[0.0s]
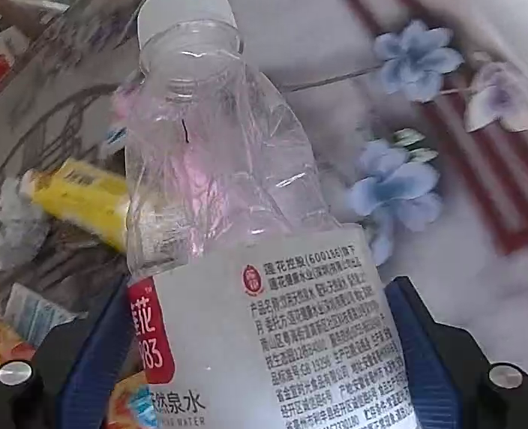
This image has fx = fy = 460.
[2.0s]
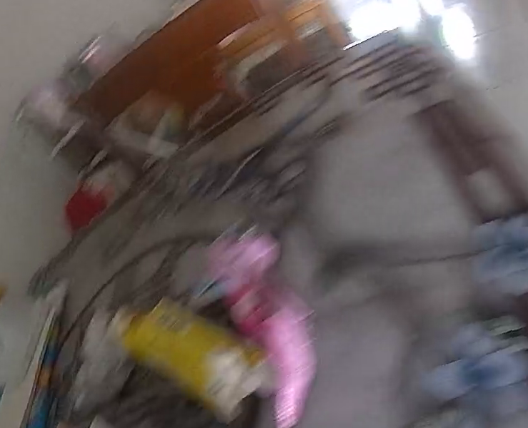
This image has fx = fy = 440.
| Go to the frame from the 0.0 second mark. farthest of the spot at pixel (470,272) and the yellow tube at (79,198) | The yellow tube at (79,198) |
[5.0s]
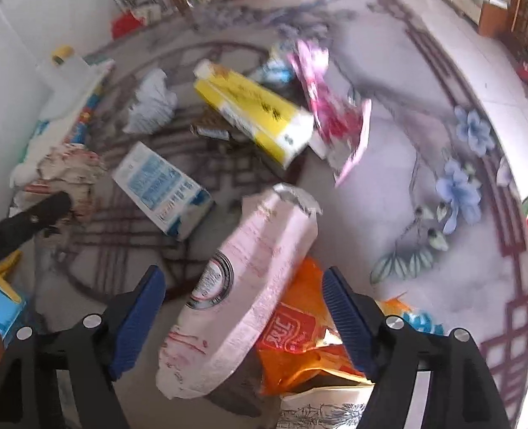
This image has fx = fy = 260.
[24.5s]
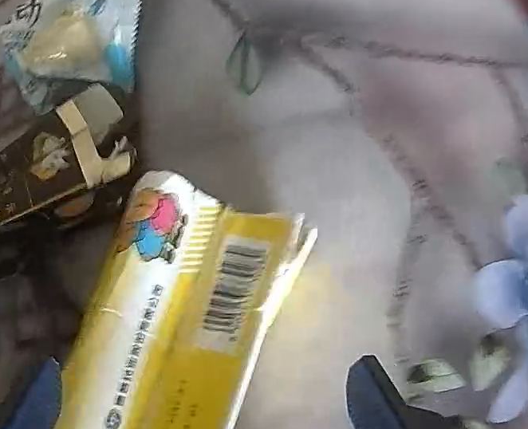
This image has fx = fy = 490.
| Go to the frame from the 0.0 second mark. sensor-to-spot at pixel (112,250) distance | 14.8 inches |
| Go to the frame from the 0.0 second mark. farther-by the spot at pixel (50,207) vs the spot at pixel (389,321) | 9.1 inches |
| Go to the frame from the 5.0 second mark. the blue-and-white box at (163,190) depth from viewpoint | 8.6 inches |
